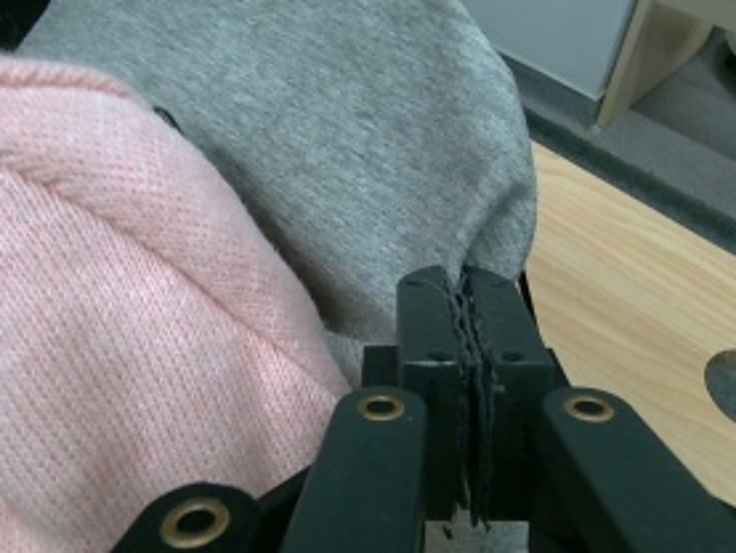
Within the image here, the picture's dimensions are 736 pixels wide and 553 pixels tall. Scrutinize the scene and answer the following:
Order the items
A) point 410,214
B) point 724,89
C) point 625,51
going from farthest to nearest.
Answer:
point 724,89, point 625,51, point 410,214

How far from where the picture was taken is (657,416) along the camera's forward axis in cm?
27.1

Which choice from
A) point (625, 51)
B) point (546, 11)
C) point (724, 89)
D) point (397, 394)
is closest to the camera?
point (397, 394)

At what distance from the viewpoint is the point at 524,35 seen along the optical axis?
4.631 feet

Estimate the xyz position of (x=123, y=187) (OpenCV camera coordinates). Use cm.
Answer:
(-4.1, -1.5, 9.9)

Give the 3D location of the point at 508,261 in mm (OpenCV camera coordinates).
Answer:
(31, -3, 126)

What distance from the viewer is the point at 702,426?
268mm

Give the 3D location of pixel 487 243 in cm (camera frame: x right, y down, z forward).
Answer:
(2.6, -0.7, 12.5)

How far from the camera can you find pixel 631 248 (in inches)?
13.51

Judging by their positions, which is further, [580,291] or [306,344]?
[580,291]

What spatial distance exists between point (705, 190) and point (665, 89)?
407 mm

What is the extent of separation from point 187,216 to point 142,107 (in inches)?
1.01

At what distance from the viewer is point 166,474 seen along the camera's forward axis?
98mm

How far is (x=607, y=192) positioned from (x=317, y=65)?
0.960ft

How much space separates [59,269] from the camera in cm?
9.5

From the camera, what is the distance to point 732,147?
4.411ft

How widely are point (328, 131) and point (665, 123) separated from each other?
4.979ft

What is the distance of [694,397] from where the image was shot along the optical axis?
0.278 metres

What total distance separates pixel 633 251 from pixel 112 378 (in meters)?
0.321

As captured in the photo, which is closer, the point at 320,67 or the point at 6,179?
the point at 6,179

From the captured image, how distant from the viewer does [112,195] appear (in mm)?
99

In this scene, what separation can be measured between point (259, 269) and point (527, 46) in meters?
1.497

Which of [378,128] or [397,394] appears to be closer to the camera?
[397,394]
